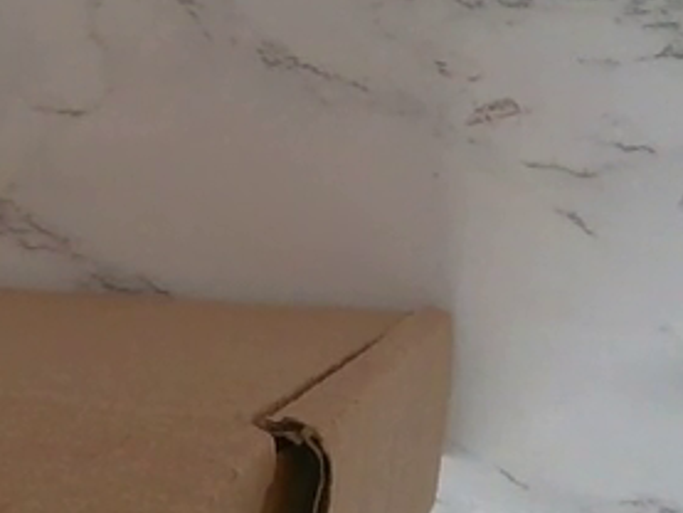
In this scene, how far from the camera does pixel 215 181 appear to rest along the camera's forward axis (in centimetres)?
27.0

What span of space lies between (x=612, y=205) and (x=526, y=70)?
0.128ft

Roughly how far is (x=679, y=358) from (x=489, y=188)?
0.203 feet

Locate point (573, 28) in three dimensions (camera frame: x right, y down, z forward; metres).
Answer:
(0.054, -0.054, 0.245)

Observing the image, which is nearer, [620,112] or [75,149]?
[620,112]

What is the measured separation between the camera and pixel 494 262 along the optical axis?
0.259m

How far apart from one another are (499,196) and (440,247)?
20mm

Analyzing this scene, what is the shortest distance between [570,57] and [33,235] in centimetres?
15.7

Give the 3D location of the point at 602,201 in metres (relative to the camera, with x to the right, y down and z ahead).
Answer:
(0.062, -0.013, 0.251)

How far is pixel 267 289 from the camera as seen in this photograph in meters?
0.272

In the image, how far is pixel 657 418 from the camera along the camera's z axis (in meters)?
0.258

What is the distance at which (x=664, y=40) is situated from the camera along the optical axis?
0.242 m

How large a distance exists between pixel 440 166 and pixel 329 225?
0.108ft

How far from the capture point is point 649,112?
245 mm

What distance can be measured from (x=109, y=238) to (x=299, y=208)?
5.8 centimetres

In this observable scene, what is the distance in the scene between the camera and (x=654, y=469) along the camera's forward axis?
0.260 metres

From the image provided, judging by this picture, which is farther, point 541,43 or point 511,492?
point 511,492

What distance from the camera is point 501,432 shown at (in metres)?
0.266

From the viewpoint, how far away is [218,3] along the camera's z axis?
26.1 centimetres

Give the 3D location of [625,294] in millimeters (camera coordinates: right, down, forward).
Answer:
(68, 10, 254)
